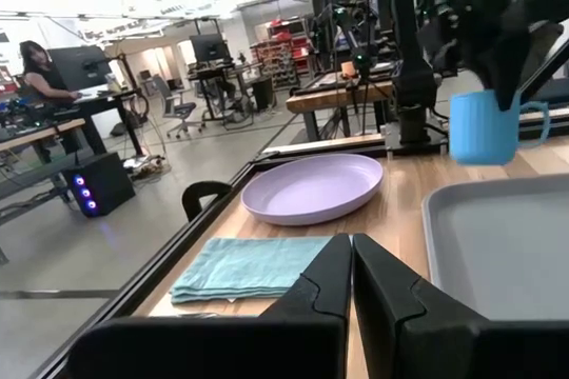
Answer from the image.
Q1. If I add a logo on one half, which half makes it overlap the mug at pixel (484, 126), right or left?
A1. right

Q2. Suppose the mug at pixel (484, 126) gets nudged to the right in the picture; would it end up more centred?
A2. no

